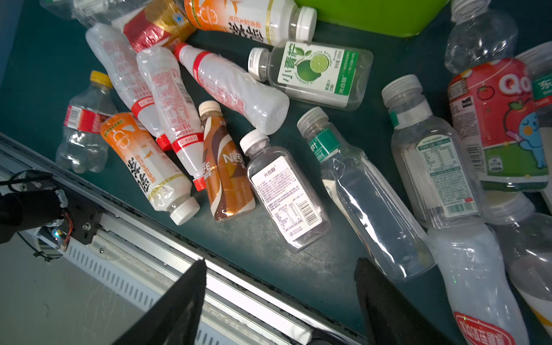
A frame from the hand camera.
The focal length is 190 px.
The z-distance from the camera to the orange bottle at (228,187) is 0.248 meters.
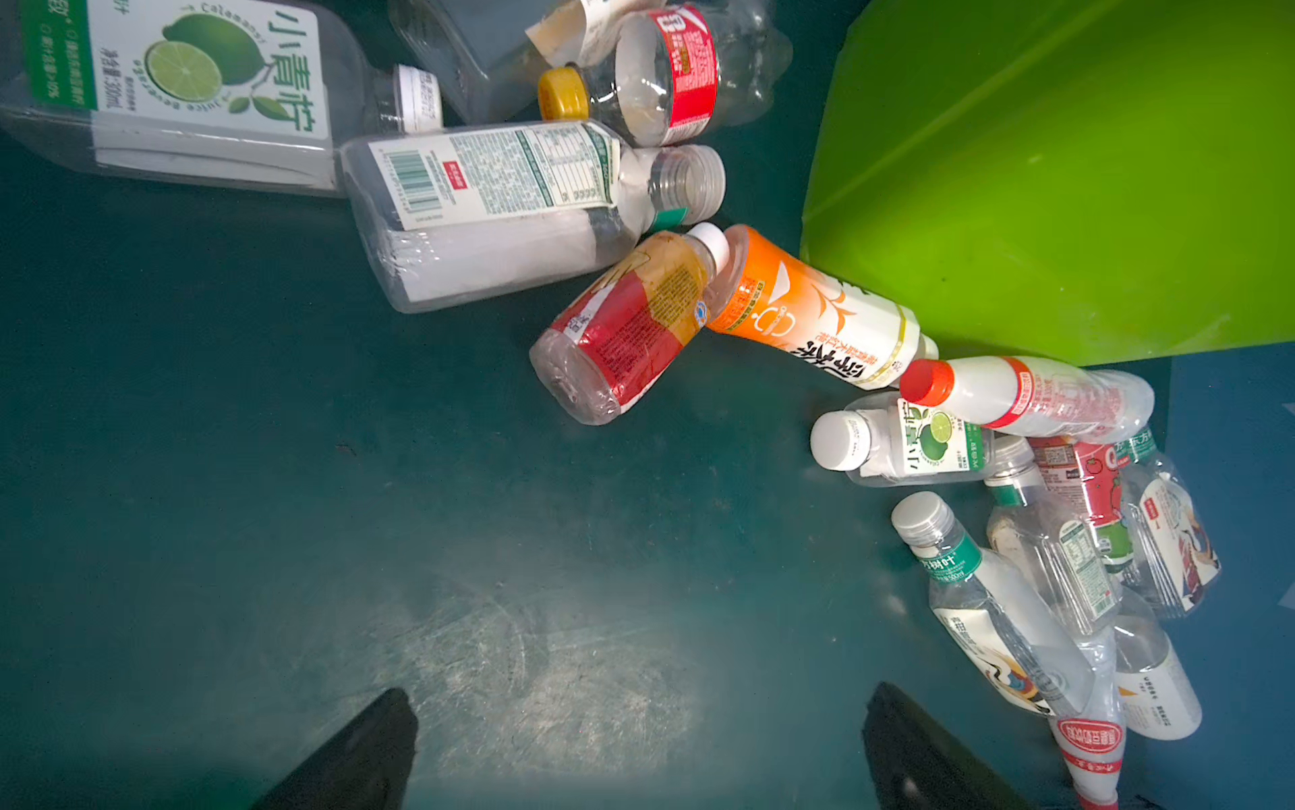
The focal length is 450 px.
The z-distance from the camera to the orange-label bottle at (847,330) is 0.290 meters.
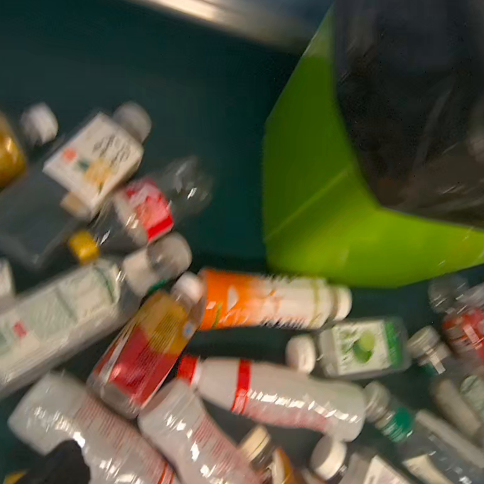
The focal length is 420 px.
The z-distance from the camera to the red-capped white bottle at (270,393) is 0.440 meters.
